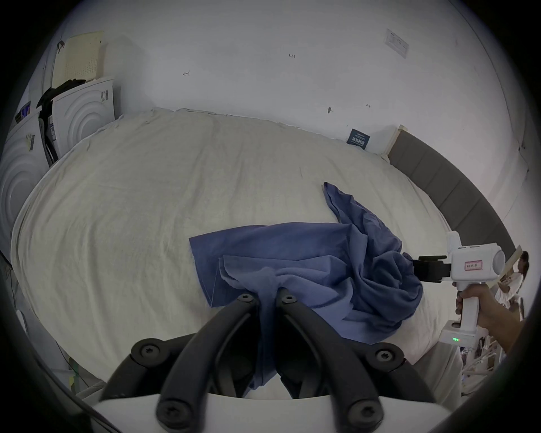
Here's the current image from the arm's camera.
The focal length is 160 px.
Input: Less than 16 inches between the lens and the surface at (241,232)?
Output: Yes
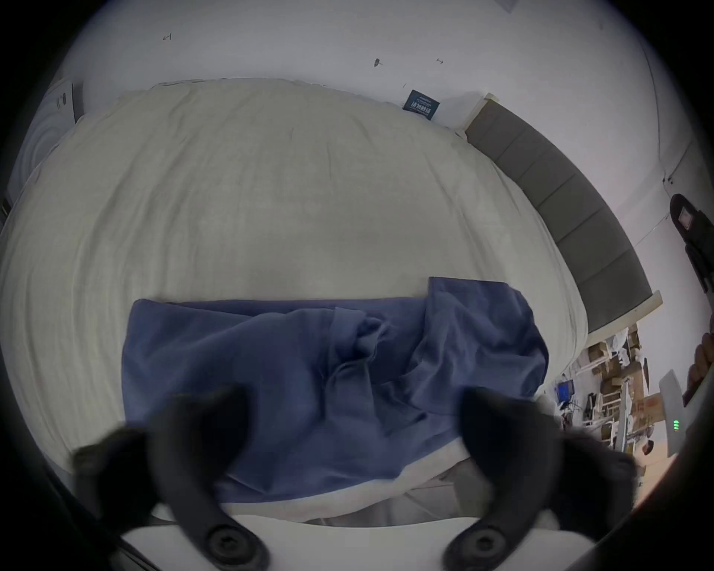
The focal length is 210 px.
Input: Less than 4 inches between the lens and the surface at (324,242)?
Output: No
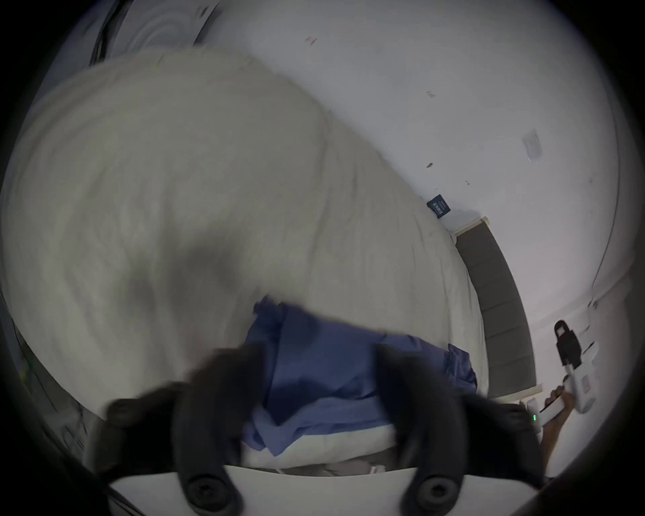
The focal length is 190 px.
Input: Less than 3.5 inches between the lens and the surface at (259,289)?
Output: No
